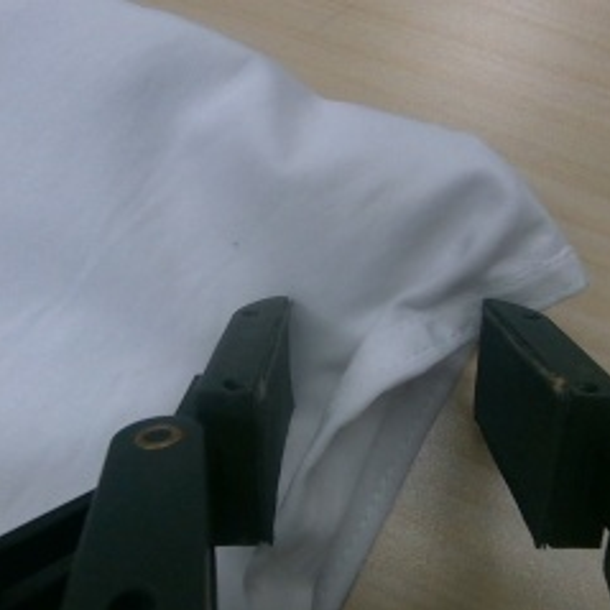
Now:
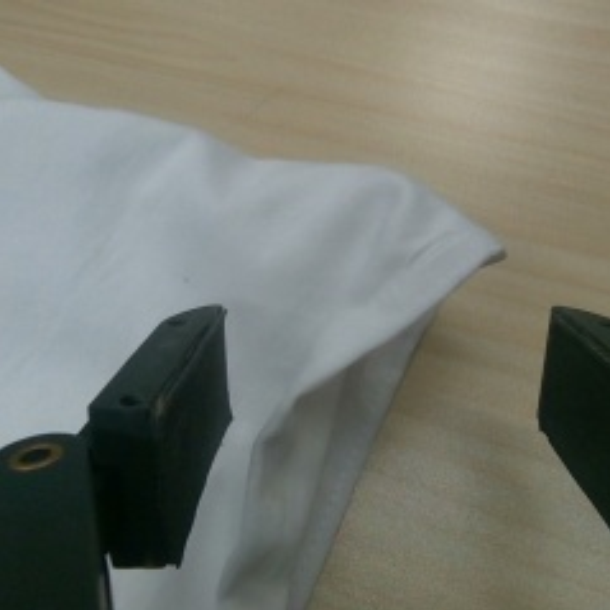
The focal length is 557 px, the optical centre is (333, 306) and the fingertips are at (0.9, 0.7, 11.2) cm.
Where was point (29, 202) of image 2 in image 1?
[54, 118]
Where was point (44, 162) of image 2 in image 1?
[75, 70]
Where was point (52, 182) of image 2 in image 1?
[83, 97]
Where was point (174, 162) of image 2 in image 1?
[233, 92]
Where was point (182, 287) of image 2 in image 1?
[231, 250]
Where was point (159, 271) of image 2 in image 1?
[205, 227]
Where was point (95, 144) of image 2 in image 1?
[140, 54]
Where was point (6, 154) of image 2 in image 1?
[27, 53]
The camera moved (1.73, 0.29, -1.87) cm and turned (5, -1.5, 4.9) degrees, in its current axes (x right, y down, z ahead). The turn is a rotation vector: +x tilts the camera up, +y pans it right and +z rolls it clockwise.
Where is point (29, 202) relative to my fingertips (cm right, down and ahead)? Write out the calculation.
Same point in image 1: (54, 118)
Lens distortion: small
Corrected for the turn = (54, 118) rotated by (-5, 1.5, -4.9) degrees = (66, 195)
Parallax in x = 66 - 29 = 37 px
Pixels from centre = 66 - 333 = -267 px
Depth = (focal length × move right - pixels from centre × move ahead) / parallax = (557 × 1.73 - (-267) × (-1.87)) / 37 = (963.61 - 499.29) / 37 = 464.32 / 37 = 12.5 cm
Right of the camera = (x - centre x) × depth / focal length = (29 - 333) × 12.5 / 557 = -6.8 cm
Down from the camera = (y - centre y) × depth / focal length = (202 - 306) × 12.5 / 557 = -2.3 cm
Offset = (right, down, depth) - fingertips = (-6.8, -2.3, 12.5) - (0.9, 0.7, 11.2) = (-7.7, -3.0, 1.3) cm
Between the fingers? no
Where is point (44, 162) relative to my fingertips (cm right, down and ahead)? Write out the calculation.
Same point in image 1: (75, 70)
Lens distortion: small
Corrected for the turn = (75, 70) rotated by (-5, 1.5, -4.9) degrees = (84, 149)
Parallax in x = 84 - 44 = 40 px
Pixels from centre = 84 - 333 = -249 px
Depth = (focal length × move right - pixels from centre × move ahead) / parallax = (557 × 1.73 - (-249) × (-1.87)) / 40 = (963.61 - 465.63) / 40 = 497.98 / 40 = 12.4 cm
Right of the camera = (x - centre x) × depth / focal length = (44 - 333) × 12.4 / 557 = -6.4 cm
Down from the camera = (y - centre y) × depth / focal length = (162 - 306) × 12.4 / 557 = -3.2 cm
Offset = (right, down, depth) - fingertips = (-6.4, -3.2, 12.4) - (0.9, 0.7, 11.2) = (-7.3, -3.9, 1.2) cm
Between the fingers? no
